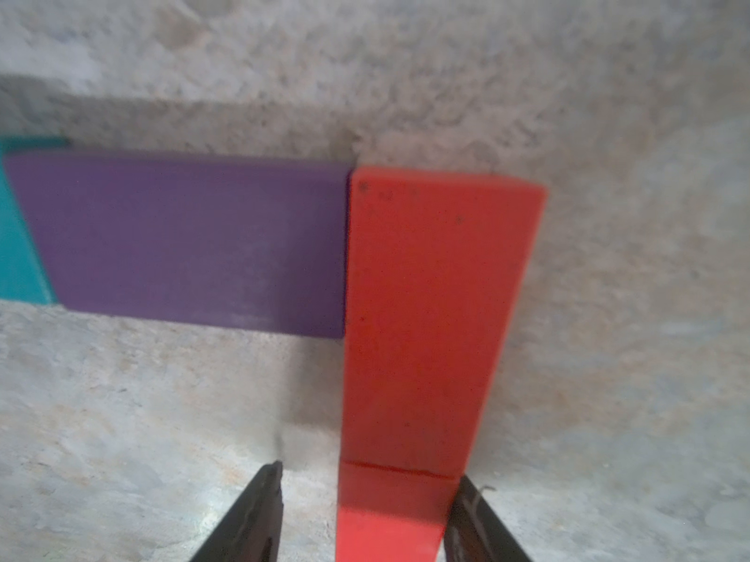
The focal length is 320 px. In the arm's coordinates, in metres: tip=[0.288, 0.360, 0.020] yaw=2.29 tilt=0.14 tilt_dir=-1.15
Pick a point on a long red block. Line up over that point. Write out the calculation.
Long red block: pixel (392, 506)
Spot straight below the gripper: (361, 474)
Error right in the picture ≈ 0.010 m
Error up in the picture ≈ 0.006 m (measured parallel to the ground, though from here the point appears below the landing spot)
Picture right, in the arm's axes = (cos(yaw), sin(yaw)) = (cos(2.29), sin(2.29)) = (-0.659, 0.752)
Picture up, in the arm's axes = (-sin(yaw), cos(yaw)) = (-0.752, -0.659)
Move = error right · picture right + error up · picture up = 0.010 · (-0.659, 0.752) + 0.006 · (-0.752, -0.659) = (-0.011, 0.004) m
Target = tip + move = (0.288, 0.360) + (-0.011, 0.004) = (0.277, 0.364) m
Length of the move = √((-0.011)² + 0.004²) = 0.012 m
Lined up before moving (within 0.02 m)? 0.012 < 0.02, so yes
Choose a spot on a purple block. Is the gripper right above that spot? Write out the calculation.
Purple block: pixel (210, 240)
Spot straight below the gripper: (361, 474)
Error right in the picture ≈ -0.026 m
Error up in the picture ≈ 0.071 m
Picture right, in the arm's axes = (cos(yaw), sin(yaw)) = (cos(2.29), sin(2.29)) = (-0.659, 0.752)
Picture up, in the arm's axes = (-sin(yaw), cos(yaw)) = (-0.752, -0.659)
Move = error right · picture right + error up · picture up = -0.026 · (-0.659, 0.752) + 0.071 · (-0.752, -0.659) = (-0.036, -0.066) m
Target = tip + move = (0.288, 0.360) + (-0.036, -0.066) = (0.252, 0.294) m
Length of the move = √((-0.036)² + (-0.066)²) = 0.075 m
Lined up (within 0.02 m)? 0.075 ≥ 0.02, so no
